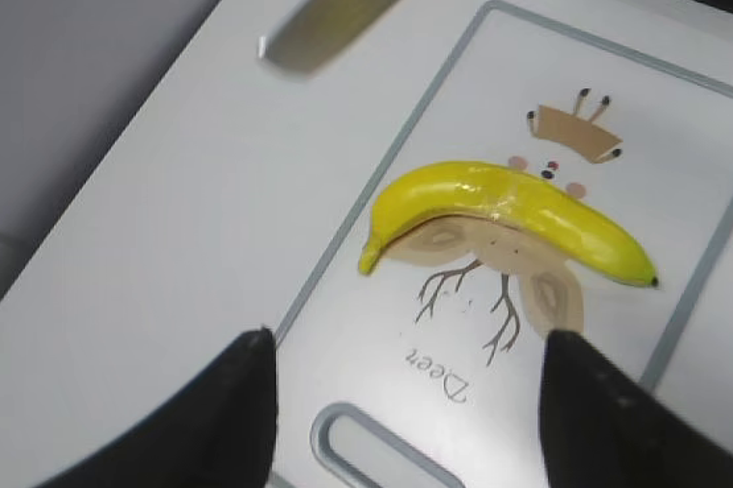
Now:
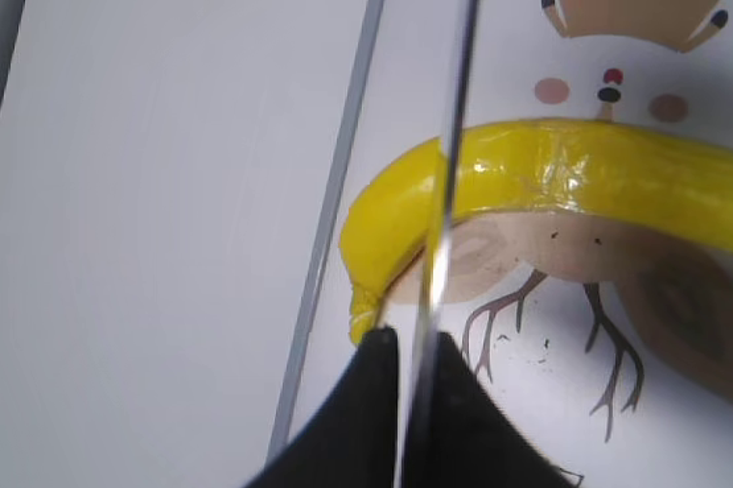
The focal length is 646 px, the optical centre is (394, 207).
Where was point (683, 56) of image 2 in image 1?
[592, 165]
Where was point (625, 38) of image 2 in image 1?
[565, 147]
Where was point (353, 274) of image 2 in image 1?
[373, 226]
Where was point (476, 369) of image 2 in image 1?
[424, 308]
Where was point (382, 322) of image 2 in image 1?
[376, 265]
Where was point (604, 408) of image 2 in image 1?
[491, 346]
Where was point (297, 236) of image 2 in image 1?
[339, 203]
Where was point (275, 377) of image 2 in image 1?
[294, 284]
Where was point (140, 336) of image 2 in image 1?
[211, 237]
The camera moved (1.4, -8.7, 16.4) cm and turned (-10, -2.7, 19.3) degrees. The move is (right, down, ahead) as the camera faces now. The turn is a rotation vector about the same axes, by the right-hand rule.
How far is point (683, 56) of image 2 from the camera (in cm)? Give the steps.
In image 1: (592, 165)
Lens distortion: small
With the camera's turn undone = (592, 165) rotated by (10, 2.7, -19.3) degrees = (587, -23)
Disparity in x = 587 - 683 = -96 px
Pixels from centre = 587 - 394 = 193 px
Depth = (focal length * move right - pixels from centre * move ahead) / disparity = (646 * 1.4 - 193 * 16.4) / (-96) = (904.4 - 3165.2) / (-96) = -2260.8 / (-96) = 23.6 cm
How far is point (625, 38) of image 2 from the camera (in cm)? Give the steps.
In image 1: (565, 147)
Lens distortion: small
With the camera's turn undone = (565, 147) rotated by (10, 2.7, -19.3) degrees = (554, -32)
Disparity in x = 554 - 625 = -71 px
Pixels from centre = 554 - 394 = 160 px
Depth = (focal length * move right - pixels from centre * move ahead) / disparity = (646 * 1.4 - 160 * 16.4) / (-71) = (904.4 - 2624) / (-71) = -1719.6 / (-71) = 24.2 cm
